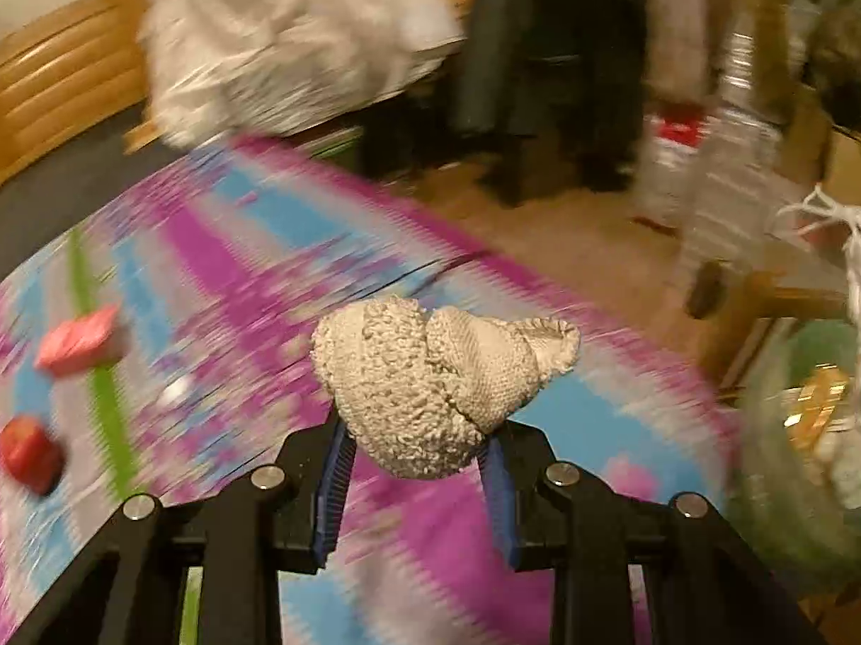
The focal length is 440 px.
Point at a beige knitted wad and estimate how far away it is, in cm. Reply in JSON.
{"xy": [418, 386], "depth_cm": 8.7}
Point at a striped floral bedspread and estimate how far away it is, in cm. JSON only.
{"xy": [418, 638], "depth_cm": 19.9}
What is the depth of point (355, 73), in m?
1.124
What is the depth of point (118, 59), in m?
1.201
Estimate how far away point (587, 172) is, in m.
1.510
